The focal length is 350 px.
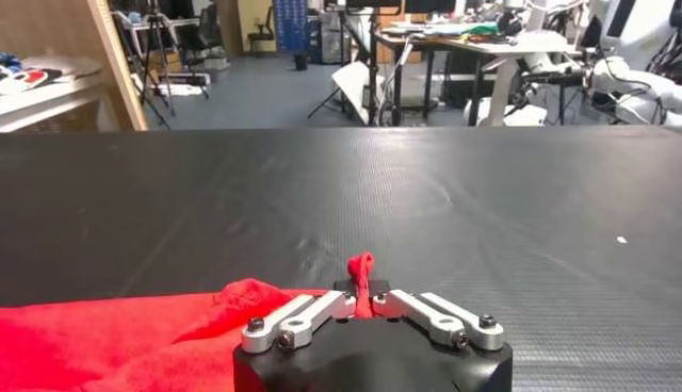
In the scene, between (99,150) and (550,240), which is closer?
(550,240)

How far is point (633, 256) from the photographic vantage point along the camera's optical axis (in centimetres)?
25.2

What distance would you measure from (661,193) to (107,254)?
0.486m

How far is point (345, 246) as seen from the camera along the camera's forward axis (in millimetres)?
269

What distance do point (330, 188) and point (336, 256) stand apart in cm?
10.4

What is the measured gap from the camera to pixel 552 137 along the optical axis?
1.479 feet

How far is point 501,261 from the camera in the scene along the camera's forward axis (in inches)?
9.84

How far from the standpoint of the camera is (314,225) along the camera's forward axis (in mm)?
294

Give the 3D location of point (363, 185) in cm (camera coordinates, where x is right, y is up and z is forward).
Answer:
(2.0, 1.6, 35.1)

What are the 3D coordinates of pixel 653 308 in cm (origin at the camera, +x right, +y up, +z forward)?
(18.9, -6.5, 21.1)

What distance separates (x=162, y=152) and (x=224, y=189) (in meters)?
0.145

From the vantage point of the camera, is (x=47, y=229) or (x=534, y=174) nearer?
(x=47, y=229)

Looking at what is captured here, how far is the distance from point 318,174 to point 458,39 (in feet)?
4.670

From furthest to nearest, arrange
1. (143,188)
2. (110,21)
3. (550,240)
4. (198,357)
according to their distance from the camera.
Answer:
(110,21)
(143,188)
(550,240)
(198,357)

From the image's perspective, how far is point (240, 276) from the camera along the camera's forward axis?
0.792 ft

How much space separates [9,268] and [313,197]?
0.772ft

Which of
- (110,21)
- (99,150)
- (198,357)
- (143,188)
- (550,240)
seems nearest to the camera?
(198,357)

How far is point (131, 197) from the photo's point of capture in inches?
13.36

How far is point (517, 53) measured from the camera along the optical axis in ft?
4.126

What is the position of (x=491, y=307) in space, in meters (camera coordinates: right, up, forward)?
(0.091, -0.065, 0.215)

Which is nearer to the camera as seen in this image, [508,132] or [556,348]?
[556,348]

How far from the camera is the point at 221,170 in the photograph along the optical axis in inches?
15.25
